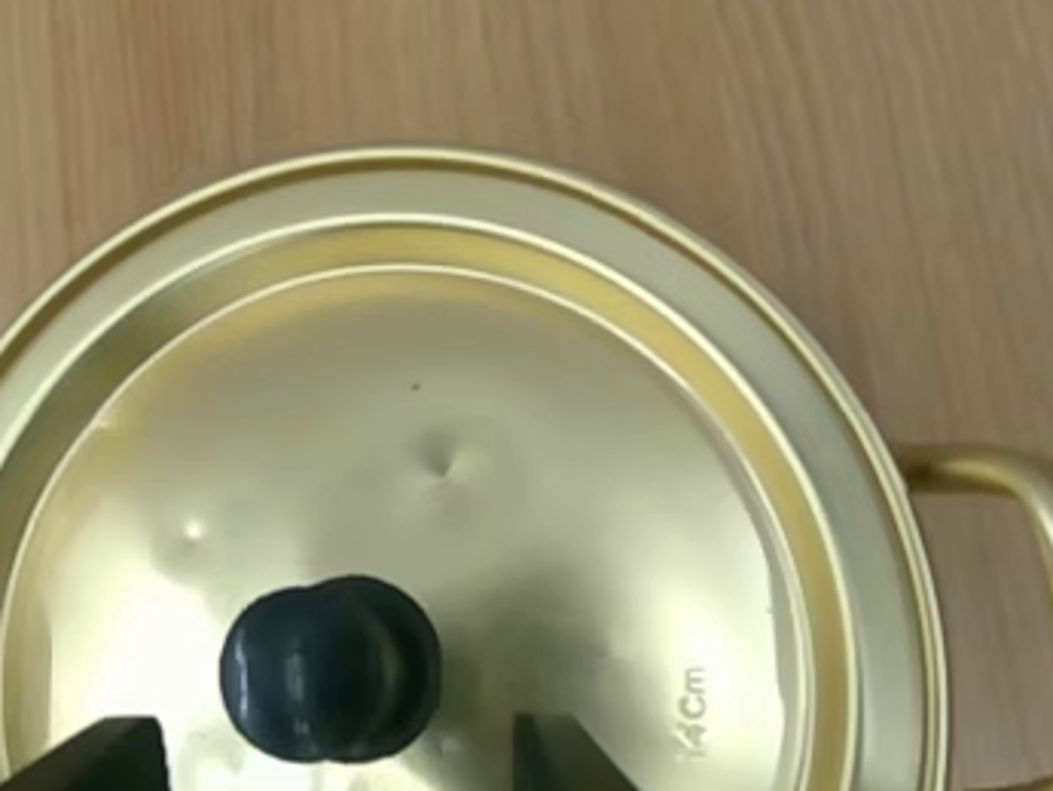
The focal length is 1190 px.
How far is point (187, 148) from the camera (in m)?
0.282
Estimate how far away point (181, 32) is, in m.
0.286
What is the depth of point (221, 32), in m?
0.284
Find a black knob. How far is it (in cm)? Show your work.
Location: (328, 661)
Opposite edges: (329, 581), (329, 758)
Size in pixels = 758 - 581 = 177 px
Physical size ≈ 2.4 cm
Depth = focal length * physical size / size in pixels = 1190 * 2.4 / 177 = 16.1 cm
